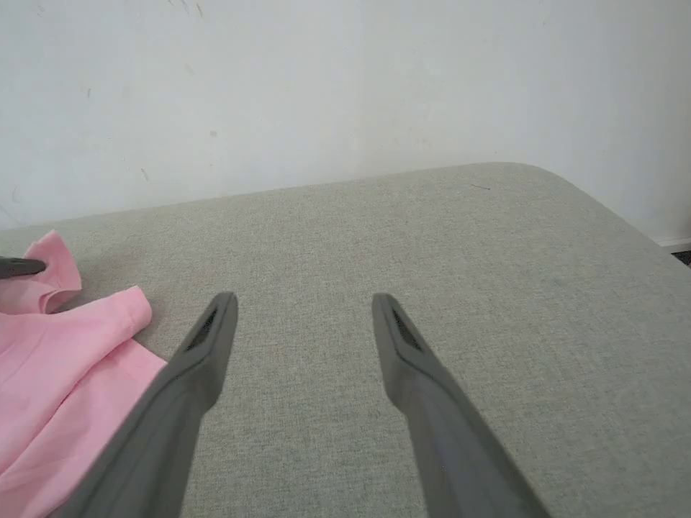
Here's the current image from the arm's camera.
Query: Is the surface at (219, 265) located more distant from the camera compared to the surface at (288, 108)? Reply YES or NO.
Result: NO
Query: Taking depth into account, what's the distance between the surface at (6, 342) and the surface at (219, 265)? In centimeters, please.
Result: Roughly 16cm in a straight line.
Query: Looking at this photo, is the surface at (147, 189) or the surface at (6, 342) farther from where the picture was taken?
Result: The surface at (147, 189) is further away.
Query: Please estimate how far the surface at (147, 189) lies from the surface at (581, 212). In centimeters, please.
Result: 59cm or so.
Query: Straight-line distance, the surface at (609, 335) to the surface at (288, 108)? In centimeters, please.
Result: Roughly 45cm.
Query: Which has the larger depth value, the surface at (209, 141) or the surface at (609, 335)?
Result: Probably the surface at (209, 141).
